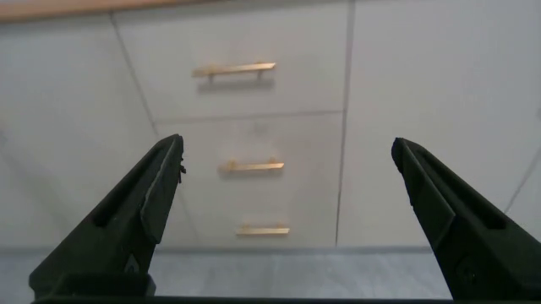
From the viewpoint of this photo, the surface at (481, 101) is 52.9 cm away.
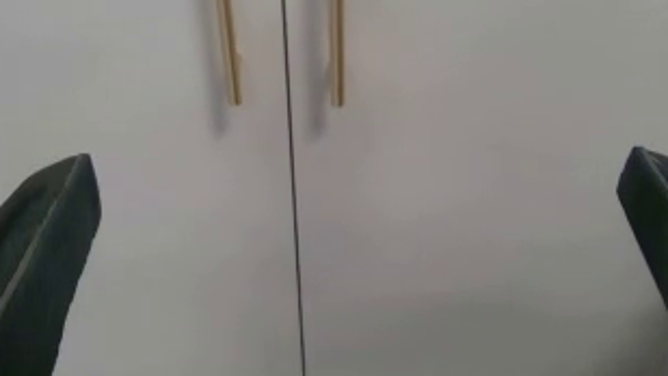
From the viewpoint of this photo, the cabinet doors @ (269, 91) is 58.3 cm away.
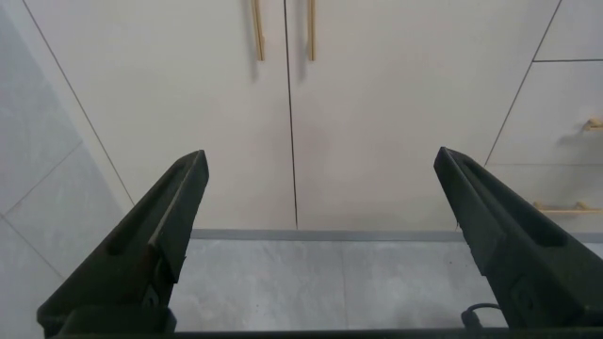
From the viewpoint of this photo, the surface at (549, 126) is 58.5 cm away.
